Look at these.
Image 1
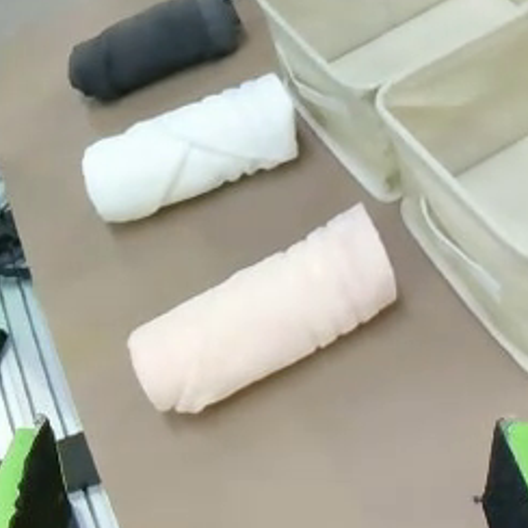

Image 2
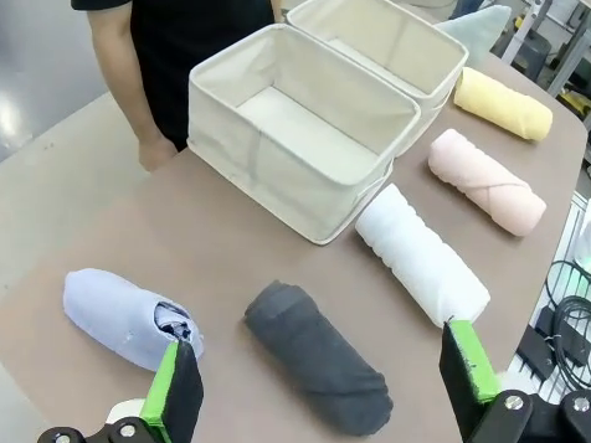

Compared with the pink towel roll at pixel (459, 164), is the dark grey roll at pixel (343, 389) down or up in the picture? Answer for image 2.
down
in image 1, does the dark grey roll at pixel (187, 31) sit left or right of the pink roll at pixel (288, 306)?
left
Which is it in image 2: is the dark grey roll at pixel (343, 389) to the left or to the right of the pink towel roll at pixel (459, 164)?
left
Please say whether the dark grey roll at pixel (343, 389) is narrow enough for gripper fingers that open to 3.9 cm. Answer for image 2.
no
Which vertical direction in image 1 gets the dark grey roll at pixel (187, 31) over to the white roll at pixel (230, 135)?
down
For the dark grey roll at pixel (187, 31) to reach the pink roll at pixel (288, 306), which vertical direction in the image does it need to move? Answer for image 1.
down
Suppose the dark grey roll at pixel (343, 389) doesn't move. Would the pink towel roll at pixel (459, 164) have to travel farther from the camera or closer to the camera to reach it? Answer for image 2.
closer
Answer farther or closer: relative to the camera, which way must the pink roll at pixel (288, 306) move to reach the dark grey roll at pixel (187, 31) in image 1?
farther
